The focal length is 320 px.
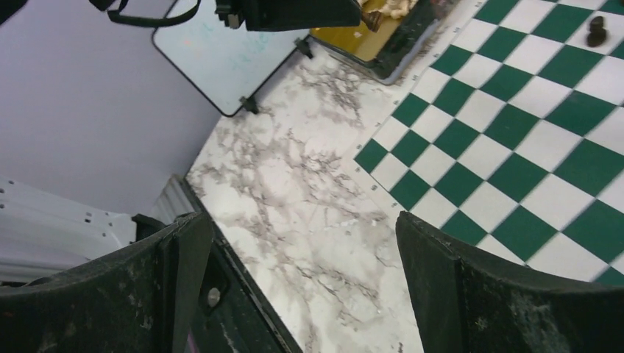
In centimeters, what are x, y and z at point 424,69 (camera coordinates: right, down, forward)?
(14.0, -13.8, 40.2)

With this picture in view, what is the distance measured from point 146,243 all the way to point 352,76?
43.6cm

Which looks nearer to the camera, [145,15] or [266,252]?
[266,252]

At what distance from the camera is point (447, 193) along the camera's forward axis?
33.2 cm

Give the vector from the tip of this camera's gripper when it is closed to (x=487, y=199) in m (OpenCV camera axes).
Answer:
(0.172, 0.001, 0.155)

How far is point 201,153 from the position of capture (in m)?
0.72

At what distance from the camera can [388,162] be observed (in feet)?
1.28

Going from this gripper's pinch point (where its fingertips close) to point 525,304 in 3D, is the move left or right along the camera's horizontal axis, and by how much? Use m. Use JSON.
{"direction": "right", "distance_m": 0.044}

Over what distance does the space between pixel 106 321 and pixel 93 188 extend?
0.75 m

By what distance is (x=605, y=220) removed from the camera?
244mm

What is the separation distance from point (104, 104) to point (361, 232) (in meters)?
0.58

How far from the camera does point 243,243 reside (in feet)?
1.71

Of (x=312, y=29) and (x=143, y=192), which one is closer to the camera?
(x=312, y=29)

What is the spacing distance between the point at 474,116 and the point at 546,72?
7.3cm

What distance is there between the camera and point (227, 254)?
21.22 inches

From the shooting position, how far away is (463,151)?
33.4cm

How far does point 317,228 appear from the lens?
1.415 ft

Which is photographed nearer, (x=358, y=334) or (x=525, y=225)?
(x=525, y=225)

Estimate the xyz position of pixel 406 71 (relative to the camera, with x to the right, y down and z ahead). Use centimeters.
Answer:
(12.2, -14.0, 41.9)

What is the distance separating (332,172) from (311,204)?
5.5cm

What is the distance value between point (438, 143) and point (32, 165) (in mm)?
733

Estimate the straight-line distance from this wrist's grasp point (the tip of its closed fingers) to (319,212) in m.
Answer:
0.29

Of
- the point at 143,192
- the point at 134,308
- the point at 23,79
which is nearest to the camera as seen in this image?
the point at 134,308

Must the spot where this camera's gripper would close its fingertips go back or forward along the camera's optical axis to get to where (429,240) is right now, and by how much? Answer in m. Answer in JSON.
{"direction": "back", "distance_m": 0.043}

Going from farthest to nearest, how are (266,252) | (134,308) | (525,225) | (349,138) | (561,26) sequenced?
1. (266,252)
2. (349,138)
3. (561,26)
4. (525,225)
5. (134,308)

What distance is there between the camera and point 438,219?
329 mm

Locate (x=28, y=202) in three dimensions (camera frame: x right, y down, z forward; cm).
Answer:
(-34.0, 2.9, 37.6)
